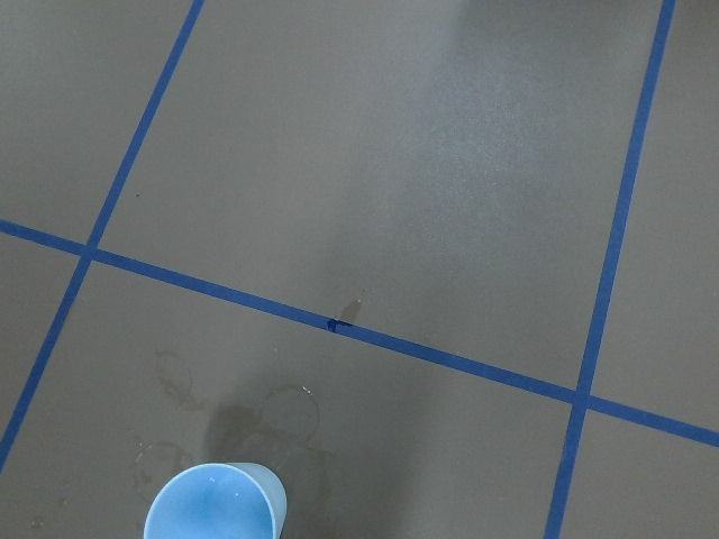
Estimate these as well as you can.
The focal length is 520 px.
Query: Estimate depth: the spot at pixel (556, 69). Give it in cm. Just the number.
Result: 42.6
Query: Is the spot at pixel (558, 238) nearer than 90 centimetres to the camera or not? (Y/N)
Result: Y.
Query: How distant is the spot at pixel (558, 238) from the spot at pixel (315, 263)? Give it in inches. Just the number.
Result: 7.4
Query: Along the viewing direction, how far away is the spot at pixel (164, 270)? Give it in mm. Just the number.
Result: 414
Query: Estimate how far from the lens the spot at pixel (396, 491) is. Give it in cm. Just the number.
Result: 36.8
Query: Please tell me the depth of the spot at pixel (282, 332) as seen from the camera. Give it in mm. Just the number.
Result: 397
